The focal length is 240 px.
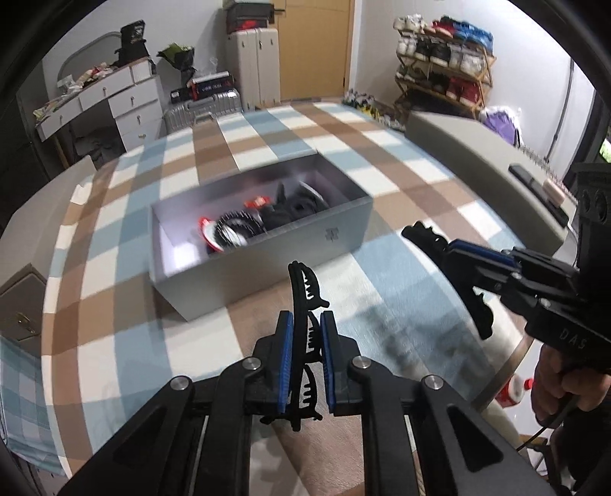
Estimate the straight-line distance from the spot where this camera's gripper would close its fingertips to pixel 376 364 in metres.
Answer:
0.061

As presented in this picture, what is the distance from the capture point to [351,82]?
6.163 ft

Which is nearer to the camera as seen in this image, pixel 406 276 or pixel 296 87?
pixel 406 276

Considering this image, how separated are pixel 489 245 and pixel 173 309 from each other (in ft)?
1.231

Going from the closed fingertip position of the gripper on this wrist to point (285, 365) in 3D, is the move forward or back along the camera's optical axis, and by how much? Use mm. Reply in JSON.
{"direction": "back", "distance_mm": 51}

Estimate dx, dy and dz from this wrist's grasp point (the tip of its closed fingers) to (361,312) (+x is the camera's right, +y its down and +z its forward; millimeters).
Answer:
(47, 9, 62)

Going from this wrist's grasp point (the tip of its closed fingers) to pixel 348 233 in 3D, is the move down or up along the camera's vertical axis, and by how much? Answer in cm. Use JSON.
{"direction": "up", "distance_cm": 5.9}

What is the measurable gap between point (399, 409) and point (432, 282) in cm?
18.6

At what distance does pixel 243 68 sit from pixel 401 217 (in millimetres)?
1518

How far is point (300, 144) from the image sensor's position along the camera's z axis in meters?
0.372

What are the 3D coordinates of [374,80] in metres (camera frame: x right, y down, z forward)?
(0.640, -1.704, 1.665)

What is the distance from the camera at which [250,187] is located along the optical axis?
225 mm

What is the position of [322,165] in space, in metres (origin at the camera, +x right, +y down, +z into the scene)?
(0.017, -0.101, 0.235)

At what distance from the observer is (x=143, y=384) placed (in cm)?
14.3

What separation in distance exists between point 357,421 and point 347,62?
2.644 meters

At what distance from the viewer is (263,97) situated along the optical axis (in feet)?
4.294

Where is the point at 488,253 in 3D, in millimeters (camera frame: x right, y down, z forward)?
(120, -5, 121)

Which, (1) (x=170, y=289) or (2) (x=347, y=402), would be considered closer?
(2) (x=347, y=402)

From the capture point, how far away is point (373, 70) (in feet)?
5.230

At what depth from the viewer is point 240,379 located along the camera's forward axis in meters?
0.070

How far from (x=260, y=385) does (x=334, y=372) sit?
0.026m

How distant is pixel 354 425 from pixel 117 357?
21.2 centimetres

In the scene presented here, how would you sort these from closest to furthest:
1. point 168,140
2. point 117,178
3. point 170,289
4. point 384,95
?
1. point 170,289
2. point 117,178
3. point 168,140
4. point 384,95

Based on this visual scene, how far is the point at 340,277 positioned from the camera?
212mm

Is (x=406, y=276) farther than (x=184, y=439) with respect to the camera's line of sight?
Yes

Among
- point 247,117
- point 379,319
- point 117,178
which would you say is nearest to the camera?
point 379,319

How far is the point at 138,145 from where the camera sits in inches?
45.78
